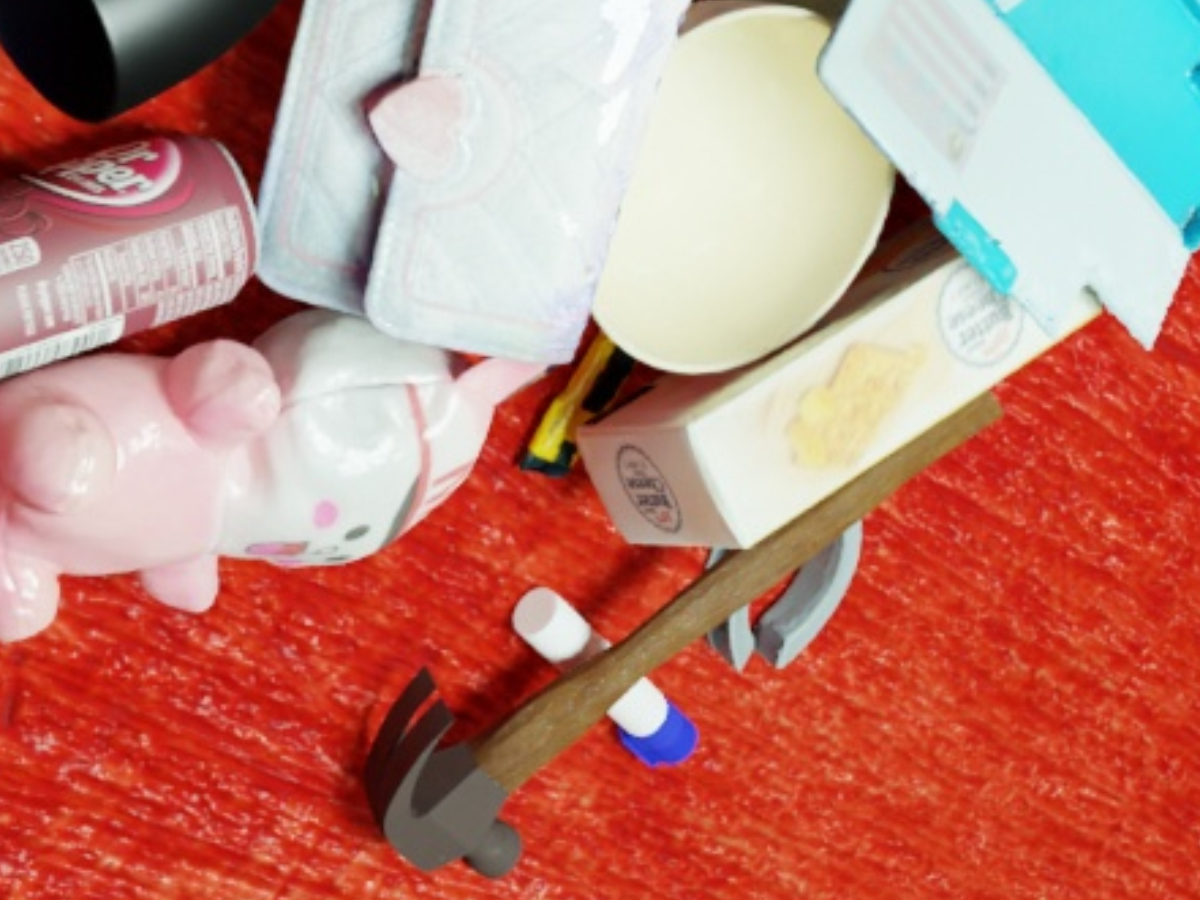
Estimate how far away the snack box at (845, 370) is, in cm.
105.0
